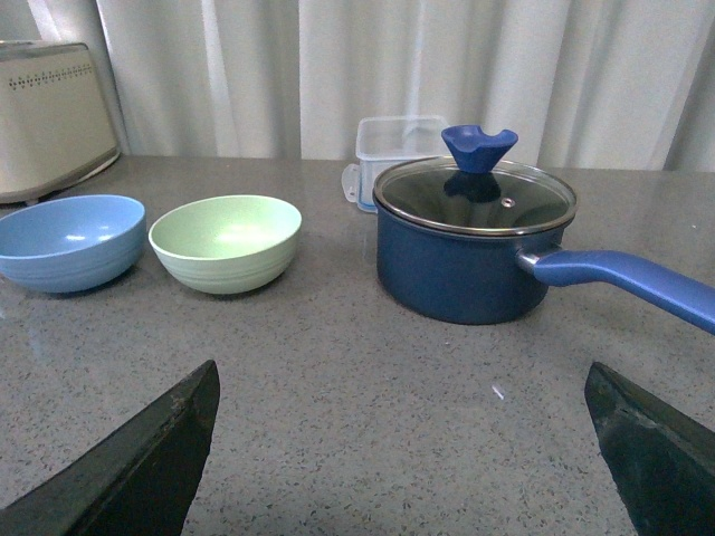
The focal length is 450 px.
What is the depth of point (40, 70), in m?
0.58
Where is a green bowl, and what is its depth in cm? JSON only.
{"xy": [227, 245], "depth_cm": 45.1}
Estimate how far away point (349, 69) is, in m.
0.68
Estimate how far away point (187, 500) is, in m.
0.09
